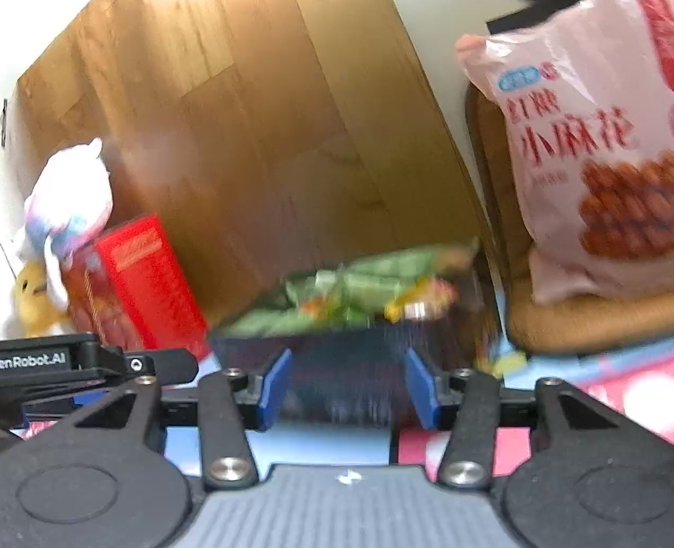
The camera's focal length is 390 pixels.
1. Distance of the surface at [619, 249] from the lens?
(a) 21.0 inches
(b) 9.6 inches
(b) 9.6 inches
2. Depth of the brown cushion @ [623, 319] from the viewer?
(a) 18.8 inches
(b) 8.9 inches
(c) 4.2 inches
(b) 8.9 inches
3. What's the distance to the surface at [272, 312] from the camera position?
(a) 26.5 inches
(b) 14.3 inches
(b) 14.3 inches
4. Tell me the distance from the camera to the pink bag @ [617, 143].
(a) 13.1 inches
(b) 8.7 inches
(b) 8.7 inches
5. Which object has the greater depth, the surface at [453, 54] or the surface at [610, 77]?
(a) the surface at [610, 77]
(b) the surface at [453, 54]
(b) the surface at [453, 54]
